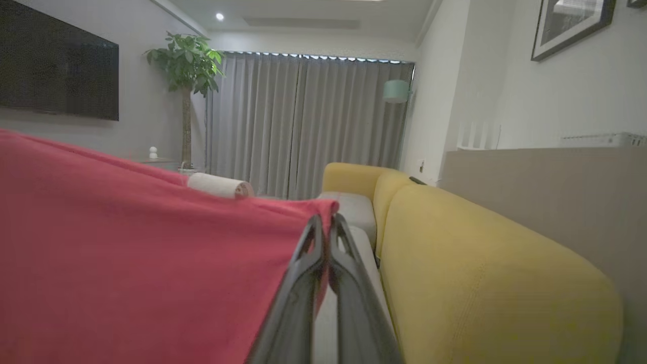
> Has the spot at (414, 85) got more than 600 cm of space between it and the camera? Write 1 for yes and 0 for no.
0
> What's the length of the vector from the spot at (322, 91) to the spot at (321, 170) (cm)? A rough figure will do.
111 cm
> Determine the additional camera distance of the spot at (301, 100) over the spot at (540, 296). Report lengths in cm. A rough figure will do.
318 cm
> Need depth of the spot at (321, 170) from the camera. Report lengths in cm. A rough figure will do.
371 cm
